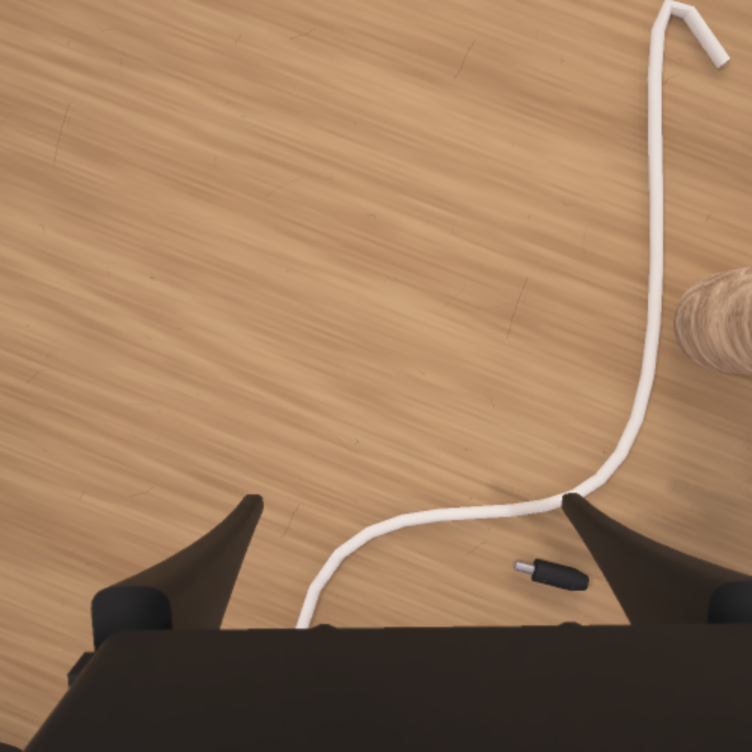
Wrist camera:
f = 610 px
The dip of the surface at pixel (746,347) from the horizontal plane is 90°.
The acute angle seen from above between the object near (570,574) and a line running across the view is 13°.
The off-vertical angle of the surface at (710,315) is 0°.
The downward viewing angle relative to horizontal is 84°.
